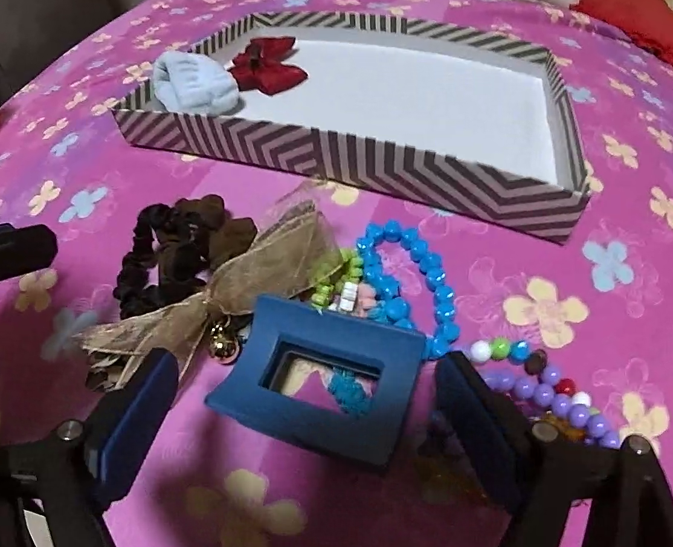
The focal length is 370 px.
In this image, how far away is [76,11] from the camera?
848 mm

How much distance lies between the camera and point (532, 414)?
12.7 centimetres

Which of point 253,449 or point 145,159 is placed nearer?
point 253,449

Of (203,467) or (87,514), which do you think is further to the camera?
(203,467)

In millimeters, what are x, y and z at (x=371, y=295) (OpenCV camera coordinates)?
(14, 9, 150)

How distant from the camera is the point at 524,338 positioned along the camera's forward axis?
151mm

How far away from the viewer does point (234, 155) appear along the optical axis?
0.225 metres

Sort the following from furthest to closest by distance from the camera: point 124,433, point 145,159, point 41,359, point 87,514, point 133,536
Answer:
point 145,159 > point 41,359 > point 133,536 > point 124,433 > point 87,514

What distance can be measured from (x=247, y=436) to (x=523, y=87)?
0.342 meters

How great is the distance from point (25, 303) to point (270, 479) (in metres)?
0.192

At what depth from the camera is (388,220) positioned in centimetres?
18.8

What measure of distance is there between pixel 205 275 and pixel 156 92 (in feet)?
0.683

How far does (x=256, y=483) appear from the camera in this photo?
12.4 centimetres

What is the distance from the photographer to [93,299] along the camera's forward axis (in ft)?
0.578

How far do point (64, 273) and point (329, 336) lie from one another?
182 millimetres

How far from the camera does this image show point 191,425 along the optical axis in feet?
0.451

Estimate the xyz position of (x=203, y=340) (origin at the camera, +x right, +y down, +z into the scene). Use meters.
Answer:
(-0.060, 0.031, 0.159)

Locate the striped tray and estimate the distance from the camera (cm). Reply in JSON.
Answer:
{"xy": [380, 159], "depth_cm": 18.3}
